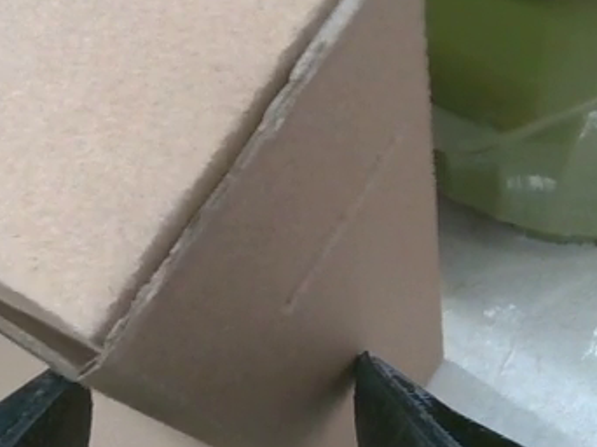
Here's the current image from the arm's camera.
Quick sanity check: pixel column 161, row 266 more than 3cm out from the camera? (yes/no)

yes

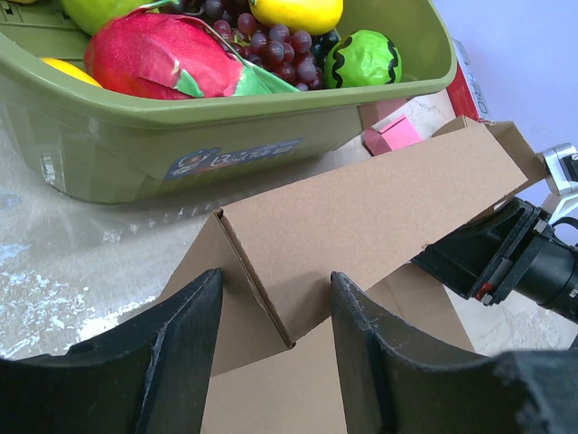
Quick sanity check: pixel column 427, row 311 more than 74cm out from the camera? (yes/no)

no

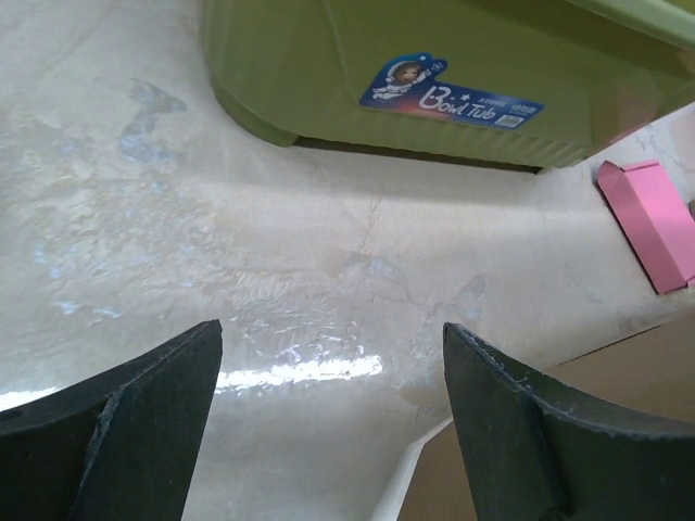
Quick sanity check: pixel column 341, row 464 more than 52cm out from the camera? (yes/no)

no

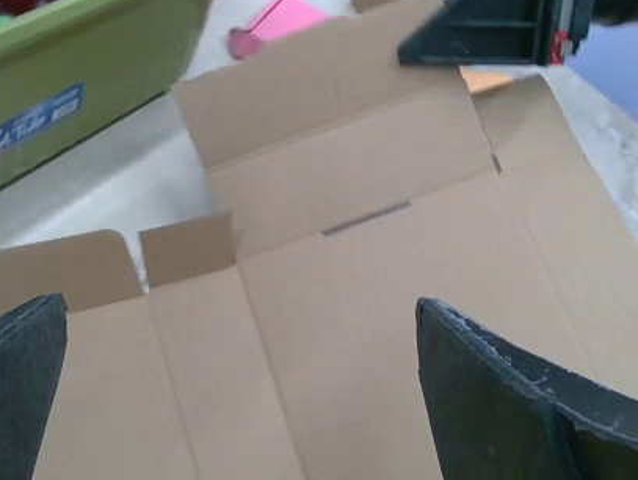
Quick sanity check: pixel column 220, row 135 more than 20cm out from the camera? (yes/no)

yes

